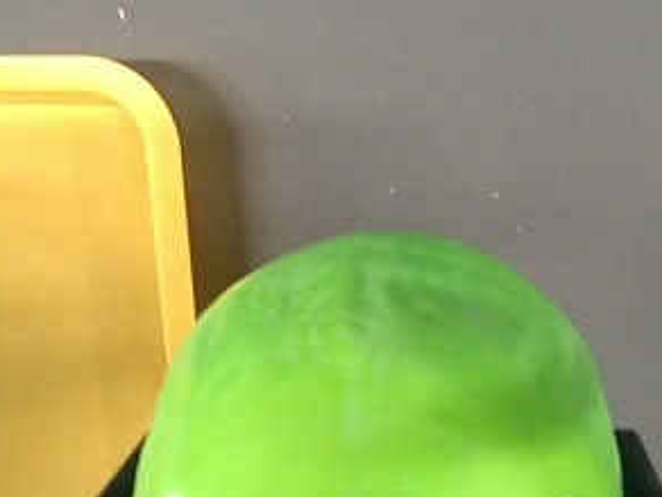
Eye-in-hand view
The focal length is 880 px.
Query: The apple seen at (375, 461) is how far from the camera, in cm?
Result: Close to 9.8 cm.
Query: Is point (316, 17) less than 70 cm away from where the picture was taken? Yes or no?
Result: yes
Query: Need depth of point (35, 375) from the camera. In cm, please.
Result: Around 42.5 cm.
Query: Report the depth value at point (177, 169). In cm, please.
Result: It's 35.2 cm away.
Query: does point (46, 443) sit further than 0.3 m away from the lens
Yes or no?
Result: yes
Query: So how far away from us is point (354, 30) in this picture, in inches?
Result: Looks like 13.4 in.
